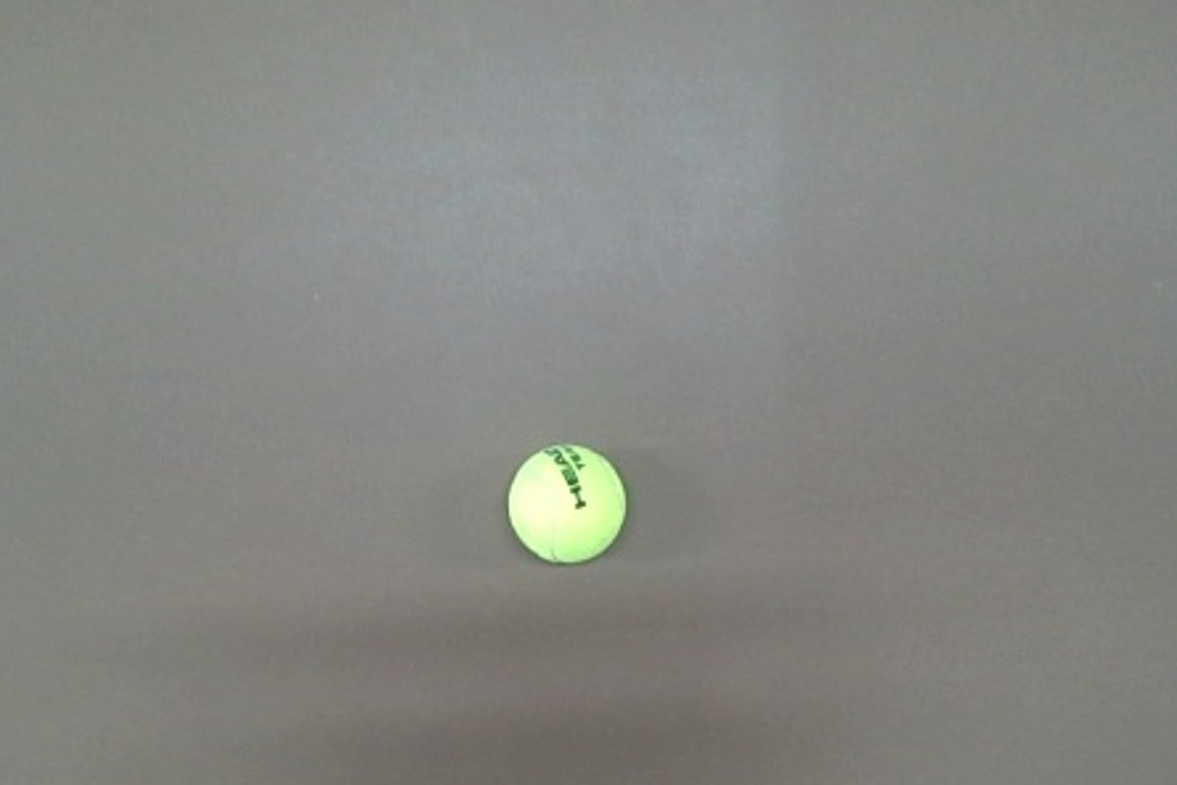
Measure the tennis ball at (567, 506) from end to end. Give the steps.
True size ≈ 6.4 cm
Edges: (567, 446), (567, 563)
Size in the image = 563 - 446 = 117 px
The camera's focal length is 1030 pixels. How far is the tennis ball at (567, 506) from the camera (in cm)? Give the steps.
Distance = focal length * true size / size in the image = 1030 * 6.4 / 117 = 56.3 cm
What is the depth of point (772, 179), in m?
0.589
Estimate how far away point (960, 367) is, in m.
0.603
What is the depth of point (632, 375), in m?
0.605
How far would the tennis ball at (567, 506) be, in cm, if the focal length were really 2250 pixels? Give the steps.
Distance = focal length * true size / size in the image = 2250 * 6.4 / 117 = 123.1 cm
